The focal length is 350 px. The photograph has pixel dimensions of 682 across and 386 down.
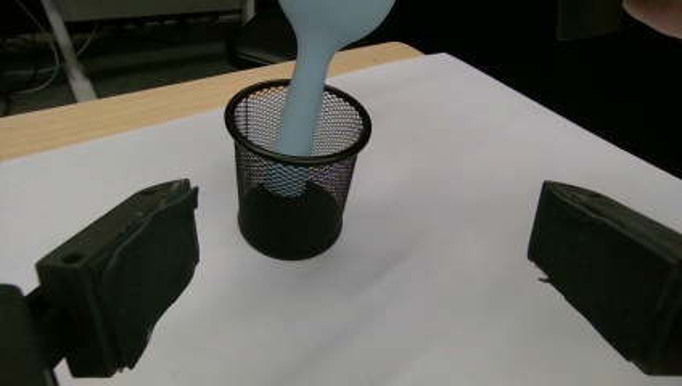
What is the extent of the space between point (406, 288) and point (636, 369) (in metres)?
0.167

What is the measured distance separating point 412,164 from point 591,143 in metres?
0.274

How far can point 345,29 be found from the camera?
0.182m

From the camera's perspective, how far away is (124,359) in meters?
0.062

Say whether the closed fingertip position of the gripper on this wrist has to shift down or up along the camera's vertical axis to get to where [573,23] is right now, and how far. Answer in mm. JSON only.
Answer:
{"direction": "up", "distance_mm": 78}

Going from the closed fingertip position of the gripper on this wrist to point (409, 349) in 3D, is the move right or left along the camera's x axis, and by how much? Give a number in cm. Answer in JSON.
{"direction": "right", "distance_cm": 3.4}

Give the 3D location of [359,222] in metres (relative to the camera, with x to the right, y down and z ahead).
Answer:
(0.015, 0.025, 0.294)

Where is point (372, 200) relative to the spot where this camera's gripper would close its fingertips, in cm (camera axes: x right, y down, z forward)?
(1.8, 0.4, 20.3)

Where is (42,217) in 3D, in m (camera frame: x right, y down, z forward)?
(-0.213, 0.017, 0.247)

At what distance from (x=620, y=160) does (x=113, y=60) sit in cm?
187.5

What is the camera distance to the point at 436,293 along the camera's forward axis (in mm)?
258

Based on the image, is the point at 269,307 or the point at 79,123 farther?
the point at 79,123

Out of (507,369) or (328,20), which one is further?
(507,369)

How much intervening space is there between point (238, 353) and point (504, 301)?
0.633 ft

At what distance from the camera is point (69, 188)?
269 millimetres

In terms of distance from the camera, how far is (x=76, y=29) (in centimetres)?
158.1

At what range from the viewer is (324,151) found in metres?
0.272

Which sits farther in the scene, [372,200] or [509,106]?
[509,106]

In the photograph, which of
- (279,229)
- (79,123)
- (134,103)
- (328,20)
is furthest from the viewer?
(134,103)

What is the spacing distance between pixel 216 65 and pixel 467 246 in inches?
67.19

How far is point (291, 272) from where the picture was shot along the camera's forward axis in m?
0.250

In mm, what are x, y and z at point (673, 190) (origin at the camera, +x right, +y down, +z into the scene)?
(392, -3, 409)

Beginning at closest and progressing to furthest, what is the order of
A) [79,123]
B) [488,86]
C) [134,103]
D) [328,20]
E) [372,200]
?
1. [328,20]
2. [372,200]
3. [79,123]
4. [134,103]
5. [488,86]

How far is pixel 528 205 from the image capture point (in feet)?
1.134

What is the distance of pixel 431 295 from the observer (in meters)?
0.256

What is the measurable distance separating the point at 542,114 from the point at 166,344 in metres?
0.522

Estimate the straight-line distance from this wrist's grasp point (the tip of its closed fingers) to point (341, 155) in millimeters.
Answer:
89
